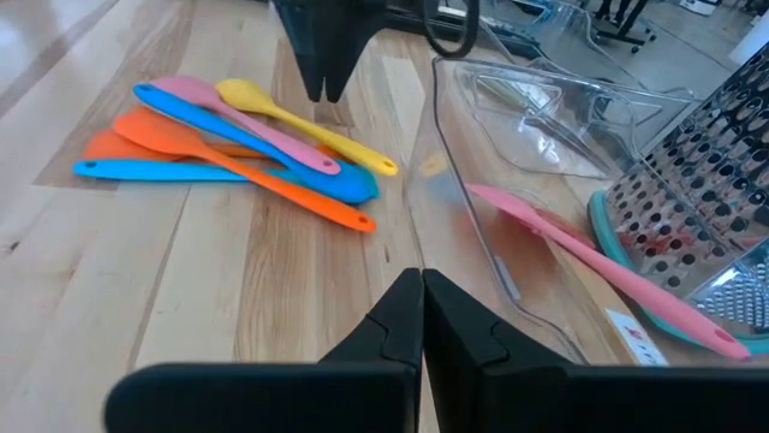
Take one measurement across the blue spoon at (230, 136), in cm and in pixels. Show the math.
Physical size ≈ 19.4 cm
Endpoints: (144, 103), (377, 194)
Apparent size = √((377 − 144)² + (194 − 103)²) = 250 px
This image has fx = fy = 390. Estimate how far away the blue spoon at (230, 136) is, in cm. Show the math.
Depth = focal length × physical size / apparent size = 390 × 19.4 / 250 = 30.3 cm
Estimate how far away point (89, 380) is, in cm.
17.8
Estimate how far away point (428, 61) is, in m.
0.55
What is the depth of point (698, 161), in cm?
26.8
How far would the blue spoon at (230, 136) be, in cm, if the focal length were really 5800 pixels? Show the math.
Depth = focal length × physical size / apparent size = 5800 × 19.4 / 250 = 450.1 cm
